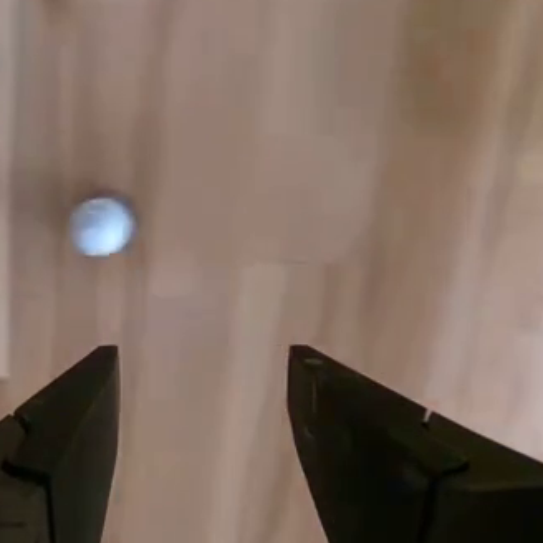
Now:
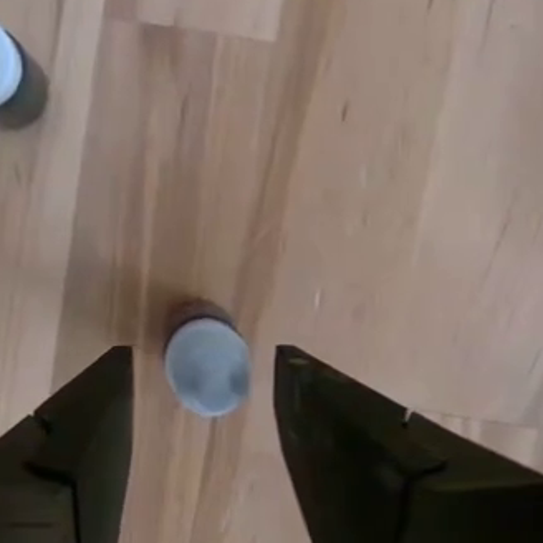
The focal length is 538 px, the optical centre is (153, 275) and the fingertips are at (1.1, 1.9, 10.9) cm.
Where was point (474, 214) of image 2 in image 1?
[300, 112]
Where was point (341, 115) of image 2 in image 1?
[196, 46]
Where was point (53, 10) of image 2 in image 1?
out of view
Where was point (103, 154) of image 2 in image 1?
[26, 89]
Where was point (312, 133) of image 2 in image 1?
[176, 62]
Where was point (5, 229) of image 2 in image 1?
out of view
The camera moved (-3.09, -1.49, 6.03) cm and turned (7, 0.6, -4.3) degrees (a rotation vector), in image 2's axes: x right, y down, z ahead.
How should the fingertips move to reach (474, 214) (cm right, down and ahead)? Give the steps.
Match in image 1: (300, 112)
Lens distortion: small
Corrected for the turn = (300, 112) rotated by (-7, -0.6, 4.3) degrees = (299, 193)
Disparity in x = 299 - 474 = -175 px
Pixels from centre = 299 - 153 = 146 px
Depth = (focal length * move right - pixels from centre * move ahead) / disparity = (538 * (-3.09) - 146 * 6.03) / (-175) = (-1662.42 - 880.38) / (-175) = -2542.8 / (-175) = 14.5 cm
Right of the camera = (x - centre x) * depth / focal length = (474 - 153) * 14.5 / 538 = 8.7 cm
Down from the camera = (y - centre y) * depth / focal length = (214 - 275) * 14.5 / 538 = -1.6 cm
Offset = (right, down, depth) - fingertips = (8.7, -1.6, 14.5) - (1.1, 1.9, 10.9) = (7.6, -3.5, 3.6) cm
Between the fingers? no
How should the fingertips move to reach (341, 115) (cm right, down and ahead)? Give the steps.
Match in image 1: (196, 46)
Lens distortion: small
Corrected for the turn = (196, 46) rotated by (-7, -0.6, 4.3) degrees = (203, 124)
Disparity in x = 203 - 341 = -138 px
Pixels from centre = 203 - 153 = 50 px
Depth = (focal length * move right - pixels from centre * move ahead) / disparity = (538 * (-3.09) - 50 * 6.03) / (-138) = (-1662.42 - 301.5) / (-138) = -1963.92 / (-138) = 14.2 cm
Right of the camera = (x - centre x) * depth / focal length = (341 - 153) * 14.2 / 538 = 5.0 cm
Down from the camera = (y - centre y) * depth / focal length = (115 - 275) * 14.2 / 538 = -4.2 cm
Offset = (right, down, depth) - fingertips = (5.0, -4.2, 14.2) - (1.1, 1.9, 10.9) = (3.9, -6.1, 3.3) cm
Between the fingers? no
